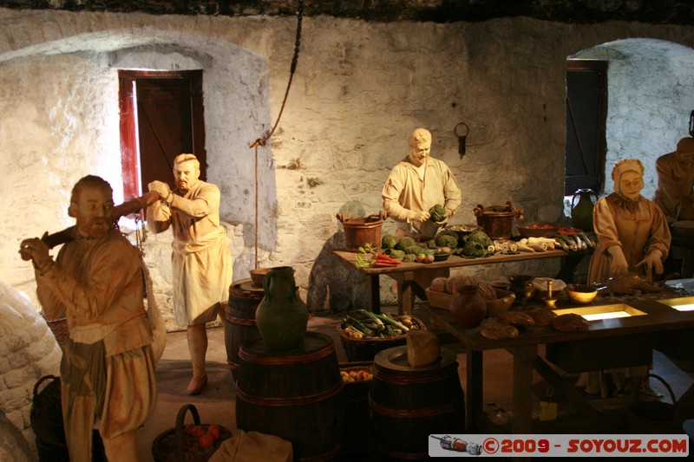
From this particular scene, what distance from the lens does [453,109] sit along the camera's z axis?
26.9 feet

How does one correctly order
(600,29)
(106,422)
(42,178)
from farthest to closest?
(600,29), (42,178), (106,422)

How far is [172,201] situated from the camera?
5.52 meters

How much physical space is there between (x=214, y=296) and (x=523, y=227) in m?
3.27

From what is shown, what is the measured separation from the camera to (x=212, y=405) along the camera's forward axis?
5.58 meters

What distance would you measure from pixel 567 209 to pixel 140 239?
18.0ft

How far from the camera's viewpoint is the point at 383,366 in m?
4.28

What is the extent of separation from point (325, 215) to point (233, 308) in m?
2.57

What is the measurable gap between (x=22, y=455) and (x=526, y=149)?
21.5 feet

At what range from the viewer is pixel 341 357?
658 centimetres

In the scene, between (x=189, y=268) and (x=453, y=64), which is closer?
(x=189, y=268)

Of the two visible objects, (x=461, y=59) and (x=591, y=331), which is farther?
(x=461, y=59)

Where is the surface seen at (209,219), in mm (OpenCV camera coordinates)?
(-1146, -94, 5777)

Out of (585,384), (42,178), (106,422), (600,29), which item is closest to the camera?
(106,422)

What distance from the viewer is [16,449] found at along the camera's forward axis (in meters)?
3.89

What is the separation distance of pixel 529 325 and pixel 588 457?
1.09 meters

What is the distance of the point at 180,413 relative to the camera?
3.98 m

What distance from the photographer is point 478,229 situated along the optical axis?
684 centimetres

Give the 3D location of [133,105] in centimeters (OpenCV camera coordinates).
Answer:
(-247, -145, 802)

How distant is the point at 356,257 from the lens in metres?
6.43

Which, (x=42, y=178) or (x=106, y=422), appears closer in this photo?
(x=106, y=422)

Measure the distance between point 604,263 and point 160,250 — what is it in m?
4.56

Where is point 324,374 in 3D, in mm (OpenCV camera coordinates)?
(-132, 859, 4137)
